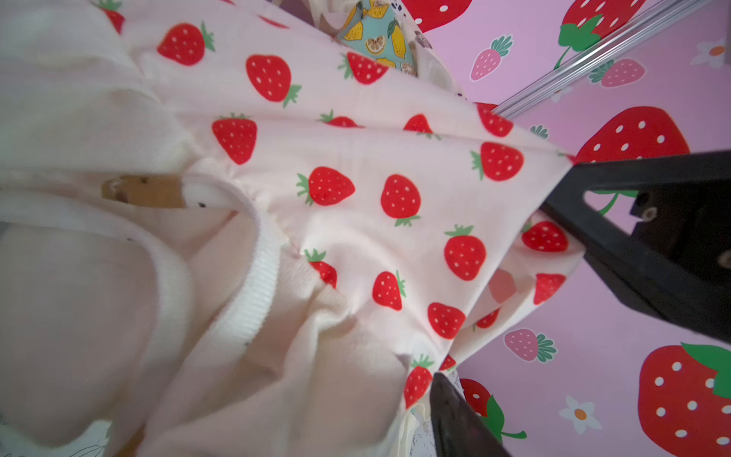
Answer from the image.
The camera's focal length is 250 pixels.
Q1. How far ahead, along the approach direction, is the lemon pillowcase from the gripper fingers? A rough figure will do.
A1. Approximately 8 inches

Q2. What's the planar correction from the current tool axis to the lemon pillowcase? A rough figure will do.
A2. Right by 0 inches; up by 5 inches

